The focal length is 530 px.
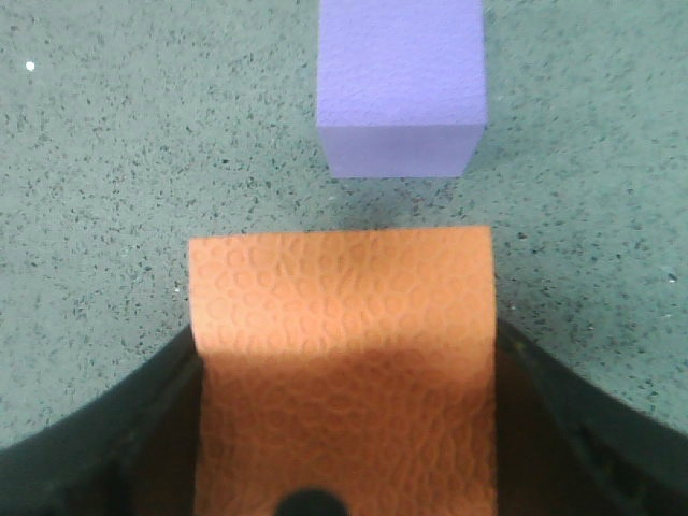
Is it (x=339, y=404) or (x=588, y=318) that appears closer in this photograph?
(x=339, y=404)

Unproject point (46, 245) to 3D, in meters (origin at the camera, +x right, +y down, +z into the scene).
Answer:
(-0.138, 0.005, 0.247)

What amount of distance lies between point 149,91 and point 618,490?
25.4cm

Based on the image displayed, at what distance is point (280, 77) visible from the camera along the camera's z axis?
25.7cm

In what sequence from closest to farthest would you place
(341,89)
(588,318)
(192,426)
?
(192,426) < (341,89) < (588,318)

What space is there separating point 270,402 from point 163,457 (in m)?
0.023

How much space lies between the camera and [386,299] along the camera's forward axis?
0.103 metres

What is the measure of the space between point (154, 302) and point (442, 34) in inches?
6.48

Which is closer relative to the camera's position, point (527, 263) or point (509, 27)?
point (527, 263)

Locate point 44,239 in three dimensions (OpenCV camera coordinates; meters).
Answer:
(-0.140, 0.002, 0.248)

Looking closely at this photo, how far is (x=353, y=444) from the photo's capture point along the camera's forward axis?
0.329 ft

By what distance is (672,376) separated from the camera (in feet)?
0.702

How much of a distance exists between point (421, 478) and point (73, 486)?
0.206ft

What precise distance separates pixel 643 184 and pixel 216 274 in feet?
0.670

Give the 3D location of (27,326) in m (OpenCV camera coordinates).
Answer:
(-0.143, 0.041, 0.239)

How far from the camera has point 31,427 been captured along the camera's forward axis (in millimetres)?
229

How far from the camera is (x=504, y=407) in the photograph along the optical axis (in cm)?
9.7

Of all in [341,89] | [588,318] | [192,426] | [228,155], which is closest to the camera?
[192,426]

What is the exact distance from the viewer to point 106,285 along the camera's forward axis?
0.240m

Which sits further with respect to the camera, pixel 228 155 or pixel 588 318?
pixel 228 155

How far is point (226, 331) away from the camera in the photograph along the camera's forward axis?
101mm

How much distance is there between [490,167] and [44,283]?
0.210m

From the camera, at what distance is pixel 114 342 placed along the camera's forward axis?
9.22 inches
